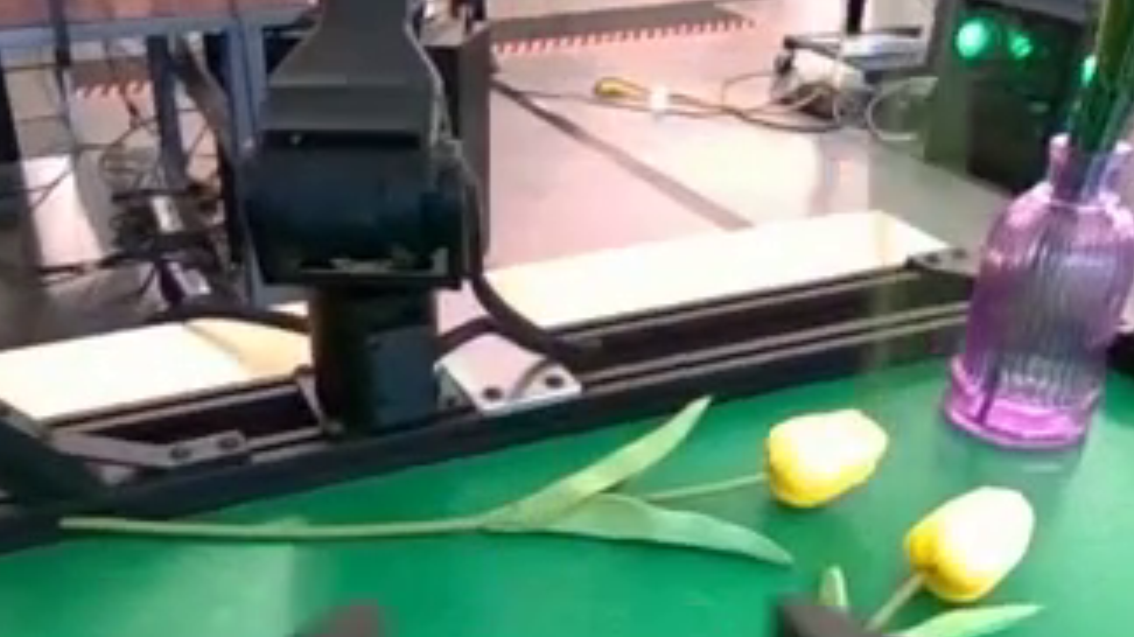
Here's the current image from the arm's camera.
In this image, the depth of the leaf at (544, 509) is roughly 18 inches.
The small purple vase appears at a camera distance of 19 inches.
Physically, the small purple vase is about 5 inches in length.
